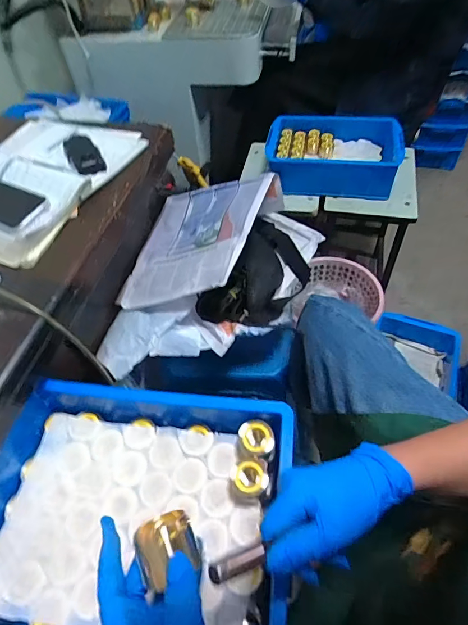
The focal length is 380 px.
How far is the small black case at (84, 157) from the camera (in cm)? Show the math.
Opposite edges: (72, 134), (93, 175)
Real size ≈ 7.5 cm
Size in the image = sqrt((93 - 72)^2 + (175 - 134)^2) = 46 px
Depth = focal length * real size / size in the image = 380 * 7.5 / 46 = 62.0 cm
